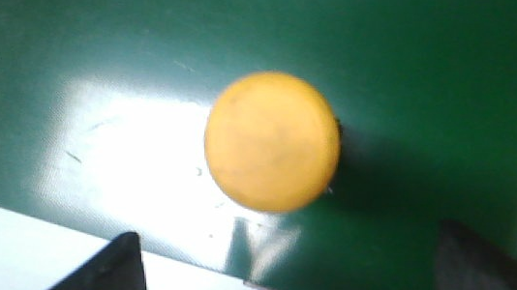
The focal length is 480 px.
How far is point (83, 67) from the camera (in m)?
0.21
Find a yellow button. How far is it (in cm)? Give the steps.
Pixel: (272, 135)
Endpoints: (272, 72), (272, 211)
Size in the image = 211 − 72 = 139 px
Real size ≈ 3.4 cm
Distance from the camera = focal length × real size ÷ size in the image = 480 × 3.4 ÷ 139 = 11.7 cm
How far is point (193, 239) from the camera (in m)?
0.20
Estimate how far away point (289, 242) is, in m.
0.20
